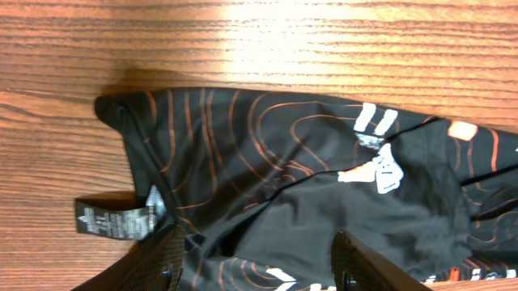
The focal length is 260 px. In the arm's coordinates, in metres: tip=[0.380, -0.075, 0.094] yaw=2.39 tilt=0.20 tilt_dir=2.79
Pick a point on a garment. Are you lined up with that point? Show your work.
Garment: pixel (247, 154)
Spot straight below the gripper: (233, 147)
Offset right in the image ≈ 0.009 m
Offset up in the image ≈ -0.005 m
Image right, in the arm's axes = (cos(yaw), sin(yaw)) = (cos(2.39), sin(2.39)) = (-0.731, 0.683)
Image up, in the arm's axes = (-sin(yaw), cos(yaw)) = (-0.683, -0.731)
Move = offset right × image right + offset up × image up = 0.009 × (-0.731, 0.683) + (-0.005) × (-0.683, -0.731) = (-0.003, 0.010) m
Goal = tip + move = (0.380, -0.075) + (-0.003, 0.010) = (0.377, -0.065) m
Distance to move = √((-0.003)² + 0.010²) = 0.010 m
Lined up (within 0.02 m)? 0.010 < 0.02, so yes
